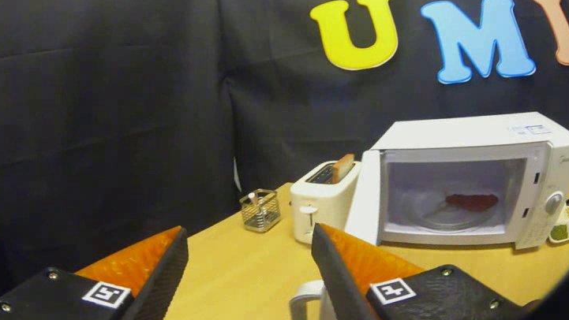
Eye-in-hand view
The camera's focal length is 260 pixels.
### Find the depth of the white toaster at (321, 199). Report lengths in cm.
I'd estimate 47.4 centimeters.

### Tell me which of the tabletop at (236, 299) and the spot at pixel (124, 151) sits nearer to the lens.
That would be the tabletop at (236, 299).

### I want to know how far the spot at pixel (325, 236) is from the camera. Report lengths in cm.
The spot at pixel (325, 236) sits about 14.0 centimeters away.

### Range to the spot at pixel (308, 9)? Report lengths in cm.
Roughly 80.9 centimeters.

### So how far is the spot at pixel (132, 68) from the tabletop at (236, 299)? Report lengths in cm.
They're about 84.7 centimeters apart.

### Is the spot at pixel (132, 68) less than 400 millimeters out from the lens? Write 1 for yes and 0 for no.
0

